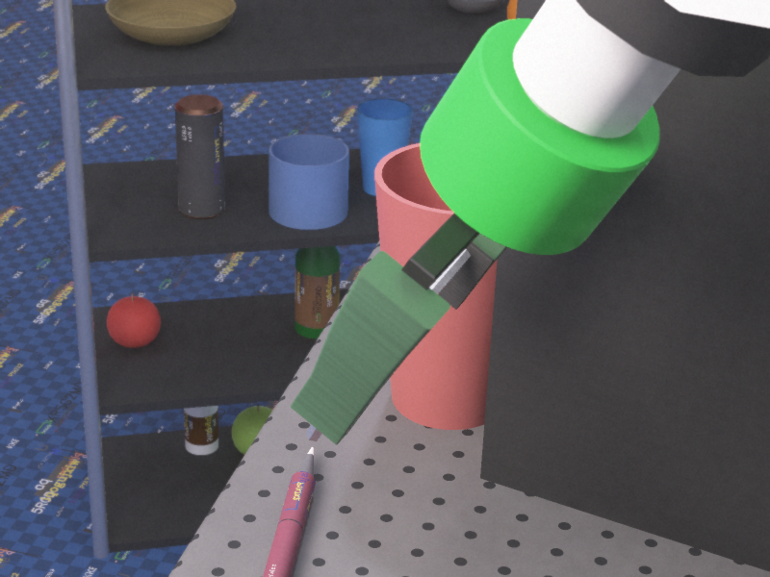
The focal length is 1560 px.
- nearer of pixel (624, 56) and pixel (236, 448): pixel (624, 56)
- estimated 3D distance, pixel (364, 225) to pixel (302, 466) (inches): 44.3
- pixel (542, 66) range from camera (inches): 17.2
